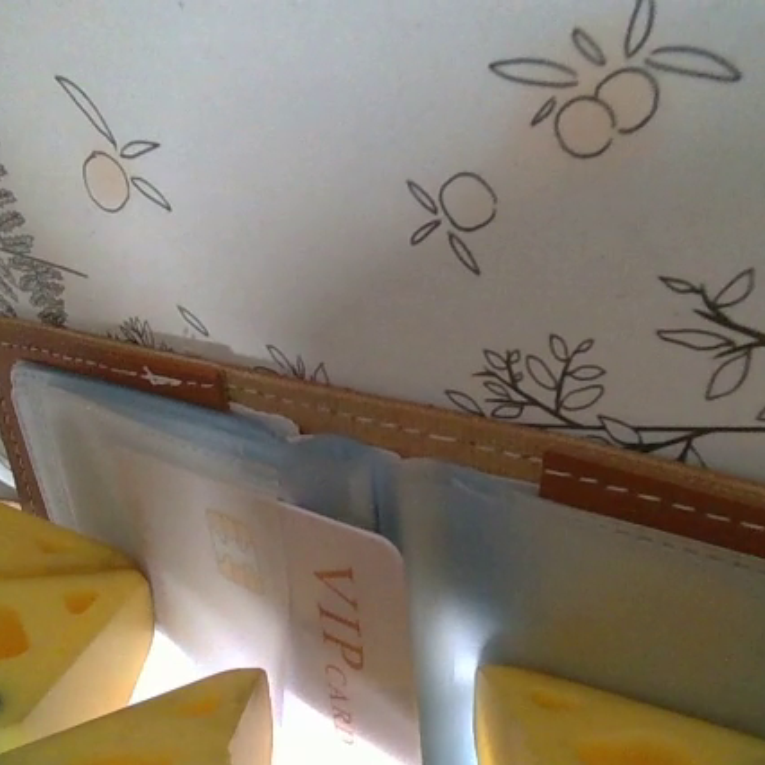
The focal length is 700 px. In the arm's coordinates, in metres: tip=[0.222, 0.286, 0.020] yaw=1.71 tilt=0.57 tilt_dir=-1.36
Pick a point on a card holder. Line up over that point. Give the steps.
Card holder: pixel (744, 606)
Going straight down, the gripper lands at: (376, 697)
Gap right in the image ≈ 0.038 m
Gap up in the image ≈ 0.027 m
Image right, in the arm's axes = (cos(yaw), sin(yaw)) = (cos(1.71), sin(1.71)) = (-0.139, 0.990)
Image up, in the arm's axes = (-sin(yaw), cos(yaw)) = (-0.990, -0.139)
Move = gap right × image right + gap up × image up = 0.038 × (-0.139, 0.990) + 0.027 × (-0.990, -0.139) = (-0.032, 0.034) m
Goal = tip + move = (0.222, 0.286) + (-0.032, 0.034) = (0.190, 0.320) m
Distance to move = √((-0.032)² + 0.034²) = 0.047 m
Lined up already (within 0.02 m)? 0.047 ≥ 0.02, so no
